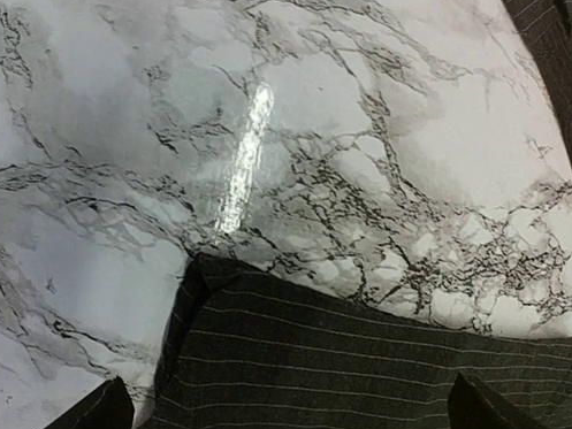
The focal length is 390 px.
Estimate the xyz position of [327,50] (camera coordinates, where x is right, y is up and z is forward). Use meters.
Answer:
(0.020, 0.078, 0.172)

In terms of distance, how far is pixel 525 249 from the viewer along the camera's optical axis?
0.758 ft

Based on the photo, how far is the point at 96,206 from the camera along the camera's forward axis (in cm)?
14.7

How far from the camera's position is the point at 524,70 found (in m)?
0.218

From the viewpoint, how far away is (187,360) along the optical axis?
0.492ft

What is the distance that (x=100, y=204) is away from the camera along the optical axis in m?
0.148

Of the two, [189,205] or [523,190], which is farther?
[523,190]

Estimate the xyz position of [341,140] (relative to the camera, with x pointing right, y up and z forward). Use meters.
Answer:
(0.026, 0.034, 0.179)

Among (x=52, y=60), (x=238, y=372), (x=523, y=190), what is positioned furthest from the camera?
(x=523, y=190)

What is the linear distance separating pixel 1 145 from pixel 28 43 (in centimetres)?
4.5

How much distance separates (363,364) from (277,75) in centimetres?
14.8

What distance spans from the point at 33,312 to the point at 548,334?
346mm

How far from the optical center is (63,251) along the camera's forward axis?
0.144 metres

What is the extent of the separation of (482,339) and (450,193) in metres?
0.097

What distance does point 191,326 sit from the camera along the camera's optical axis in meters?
0.152

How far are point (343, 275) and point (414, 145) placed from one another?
0.250ft

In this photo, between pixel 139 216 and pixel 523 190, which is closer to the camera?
pixel 139 216

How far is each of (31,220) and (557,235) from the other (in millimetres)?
329

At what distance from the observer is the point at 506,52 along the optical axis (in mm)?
211

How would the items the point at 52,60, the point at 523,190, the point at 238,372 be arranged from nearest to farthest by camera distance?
1. the point at 52,60
2. the point at 238,372
3. the point at 523,190

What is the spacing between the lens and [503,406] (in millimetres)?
71

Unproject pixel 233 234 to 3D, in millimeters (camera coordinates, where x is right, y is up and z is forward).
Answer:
(-23, -8, 167)

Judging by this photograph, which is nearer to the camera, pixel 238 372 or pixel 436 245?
pixel 238 372
